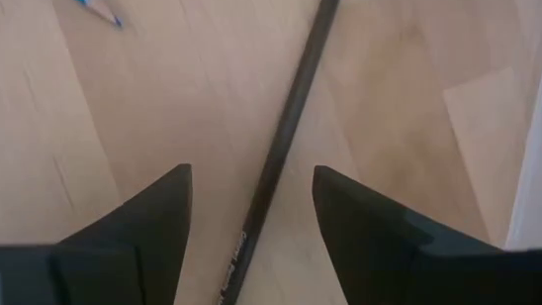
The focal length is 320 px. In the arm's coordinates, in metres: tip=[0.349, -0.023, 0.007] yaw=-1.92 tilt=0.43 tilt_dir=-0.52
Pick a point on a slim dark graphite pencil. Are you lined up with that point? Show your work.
Slim dark graphite pencil: pixel (291, 132)
Spot straight below the gripper: (249, 180)
Offset right in the picture: about 0.017 m
Offset up in the picture: about 0.019 m
Picture right, in the arm's axes = (cos(yaw), sin(yaw)) = (cos(-1.92), sin(-1.92)) = (-0.342, -0.940)
Picture up, in the arm's axes = (-sin(yaw), cos(yaw)) = (0.940, -0.342)
Move = offset right * picture right + offset up * picture up = 0.017 * (-0.342, -0.940) + 0.019 * (0.940, -0.342) = (0.012, -0.022) m
Goal = tip + move = (0.349, -0.023) + (0.012, -0.022) = (0.361, -0.045) m
Length of the move = sqrt(0.012^2 + (-0.022)^2) = 0.025 m
Lined up (within 0.02 m)? 0.025 >= 0.02, so no
